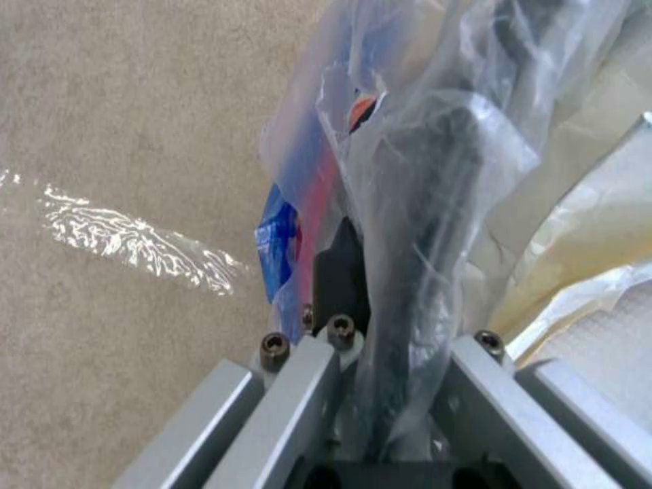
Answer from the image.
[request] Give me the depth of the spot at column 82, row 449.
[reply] It's roughly 13.7in from the lens.
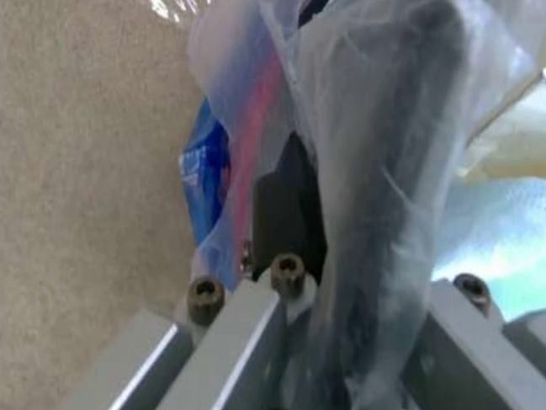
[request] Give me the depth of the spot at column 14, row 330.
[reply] It's roughly 13.3in from the lens.
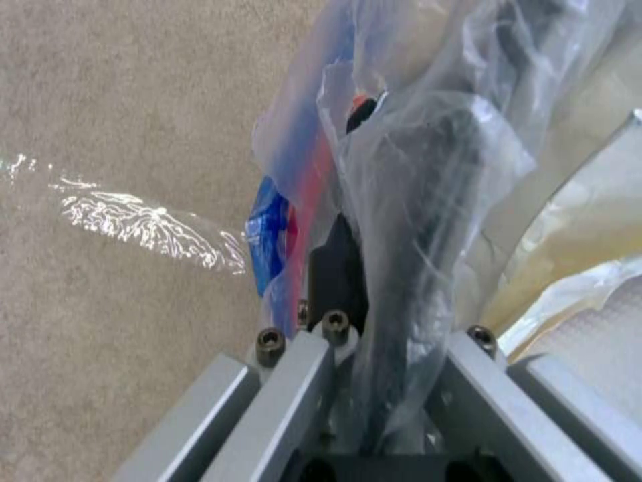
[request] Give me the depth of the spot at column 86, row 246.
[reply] It's roughly 14.2in from the lens.
